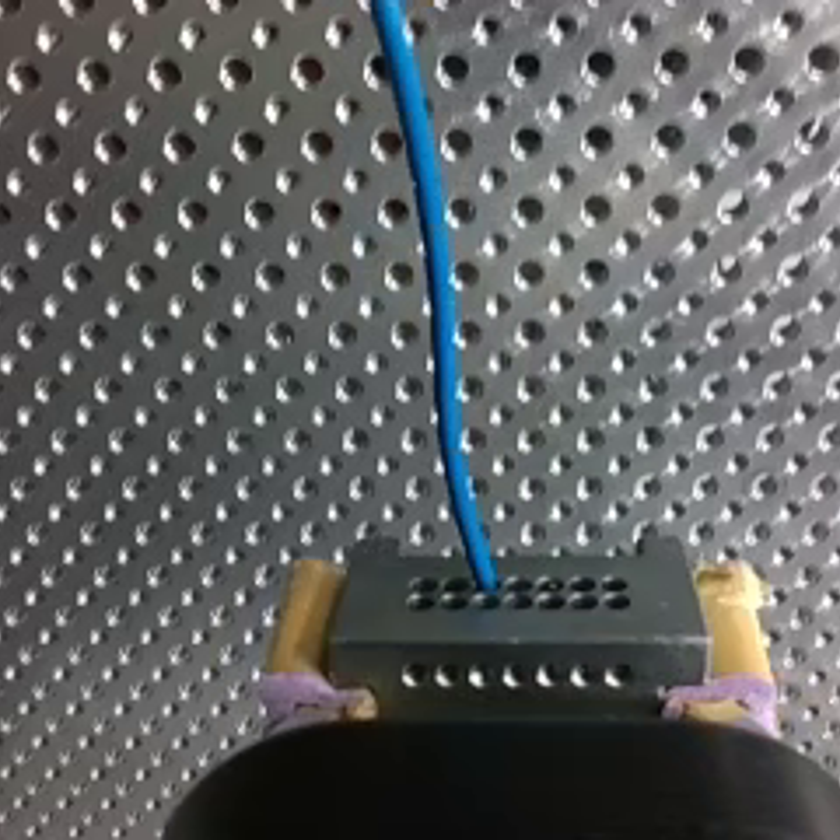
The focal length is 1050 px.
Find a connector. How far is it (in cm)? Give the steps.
Location: (516, 642)
Endpoints: (327, 629), (701, 629)
Size in the image = 701 - 327 = 374 px
Actual size ~ 4.0 cm
Distance = focal length * actual size / size in the image = 1050 * 4.0 / 374 = 11.2 cm
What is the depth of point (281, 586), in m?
0.393
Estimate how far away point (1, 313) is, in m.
0.336
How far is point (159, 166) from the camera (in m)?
0.307
